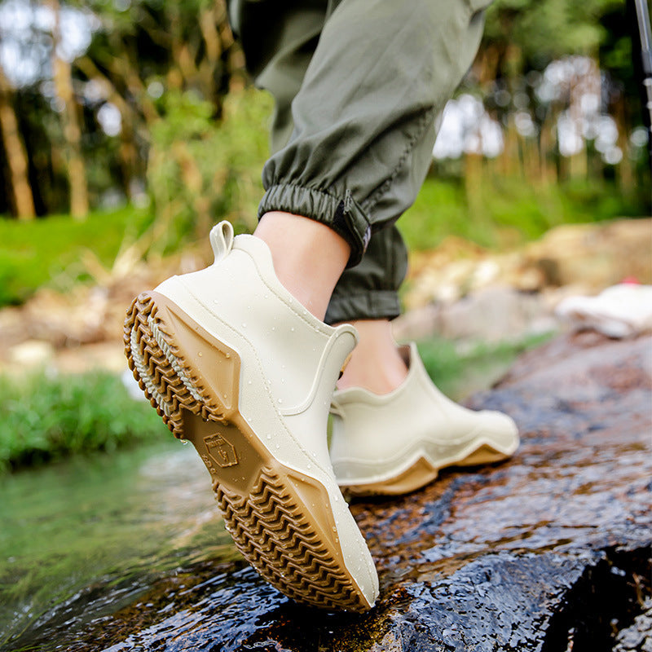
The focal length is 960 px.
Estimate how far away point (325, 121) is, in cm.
67.5
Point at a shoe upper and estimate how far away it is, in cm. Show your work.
Position in the image: (275, 369)
Edge pixels: (213, 229), (376, 594)
Span in pixels = sqrt((376 - 213)**2 + (594 - 229)**2) = 400 px
Real span ~ 27.0 cm
Depth = focal length * real span / span in pixels = 960 * 27.0 / 400 = 64.8 cm
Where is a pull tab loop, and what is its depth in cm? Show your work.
Position in the image: (222, 240)
Edge pixels: (218, 262), (224, 220)
Span in pixels = sqrt((224 - 218)**2 + (262 - 220)**2) = 42 px
Real span ~ 3.0 cm
Depth = focal length * real span / span in pixels = 960 * 3.0 / 42 = 68.6 cm
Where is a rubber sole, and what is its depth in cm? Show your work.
Position in the image: (239, 455)
Edge pixels: (136, 299), (346, 610)
Span in pixels = sqrt((346 - 136)**2 + (610 - 299)**2) = 375 px
Real span ~ 23.7 cm
Depth = focal length * real span / span in pixels = 960 * 23.7 / 375 = 60.7 cm
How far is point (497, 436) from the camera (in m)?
0.876
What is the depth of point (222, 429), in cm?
61.5
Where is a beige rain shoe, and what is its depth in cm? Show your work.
Position in the image: (255, 414)
Edge pixels: (213, 231), (337, 606)
Span in pixels = sqrt((337 - 213)**2 + (606 - 231)**2) = 395 px
Real span ~ 25.4 cm
Depth = focal length * real span / span in pixels = 960 * 25.4 / 395 = 61.7 cm
